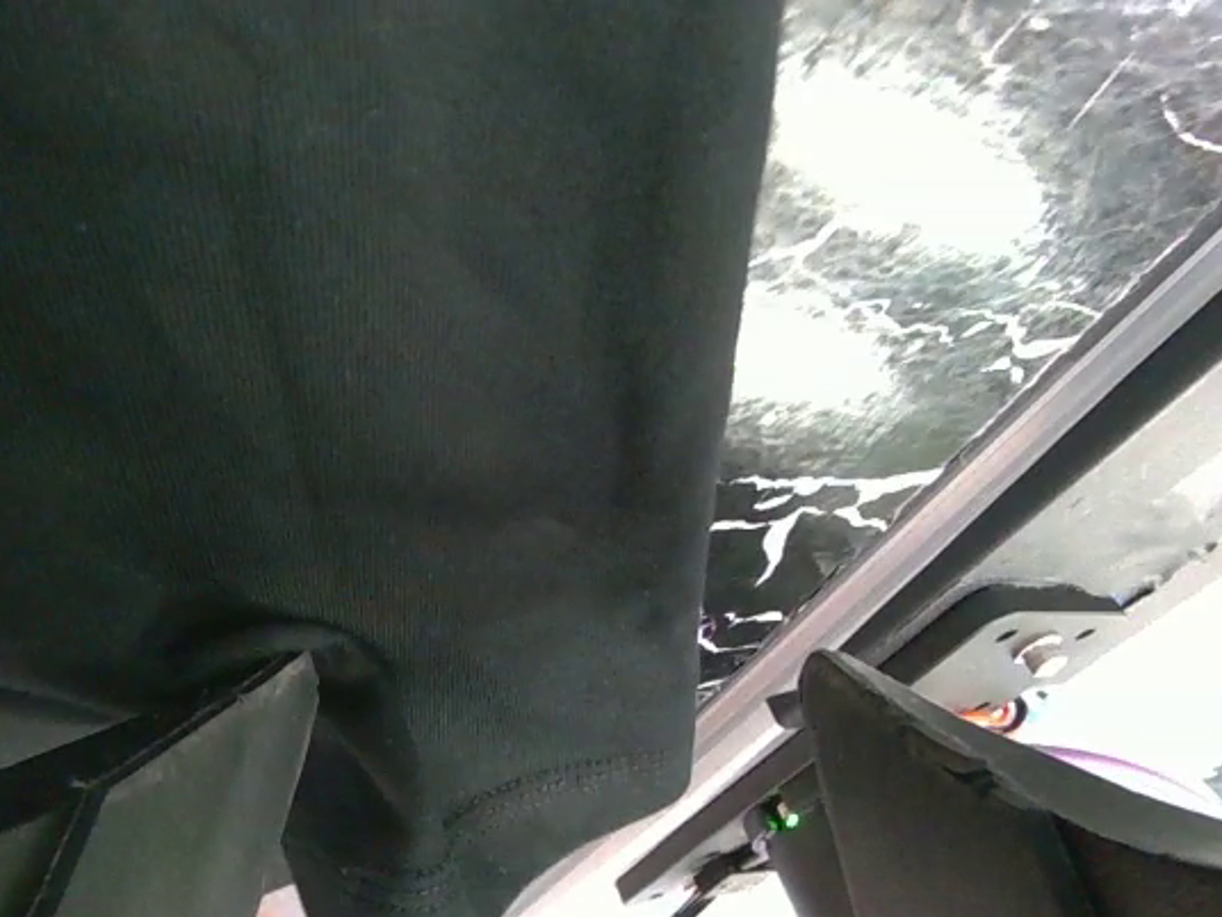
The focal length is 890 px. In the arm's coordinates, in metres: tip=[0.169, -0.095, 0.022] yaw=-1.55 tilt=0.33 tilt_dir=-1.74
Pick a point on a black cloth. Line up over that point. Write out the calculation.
Black cloth: pixel (265, 325)
Going straight down, the gripper lands at: (534, 633)
Error right in the image ~ -0.029 m
Error up in the image ~ 0.066 m
Image right, in the arm's axes = (cos(yaw), sin(yaw)) = (cos(-1.55), sin(-1.55)) = (0.021, -1.000)
Image up, in the arm's axes = (-sin(yaw), cos(yaw)) = (1.000, 0.021)
Move = error right * image right + error up * image up = -0.029 * (0.021, -1.000) + 0.066 * (1.000, 0.021) = (0.065, 0.030) m
Target = tip + move = (0.169, -0.095) + (0.065, 0.030) = (0.234, -0.065) m
Length of the move = sqrt(0.065**2 + 0.030**2) = 0.072 m
Lined up already (within 0.02 m)? 0.072 >= 0.02, so no
